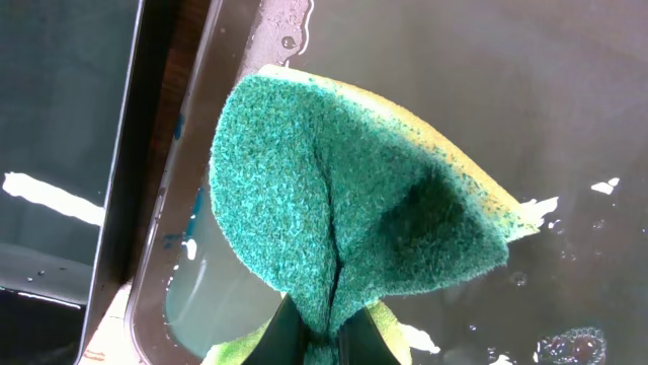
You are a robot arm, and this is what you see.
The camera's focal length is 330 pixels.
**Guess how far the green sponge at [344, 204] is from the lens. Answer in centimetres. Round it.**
Around 8 centimetres.

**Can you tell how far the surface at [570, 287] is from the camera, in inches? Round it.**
It's about 7 inches away.

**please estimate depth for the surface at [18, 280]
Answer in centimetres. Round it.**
16 centimetres.

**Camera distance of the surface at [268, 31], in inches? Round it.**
Looks like 5 inches.

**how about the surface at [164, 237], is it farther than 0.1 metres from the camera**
Yes.

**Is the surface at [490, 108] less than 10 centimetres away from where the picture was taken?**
No.

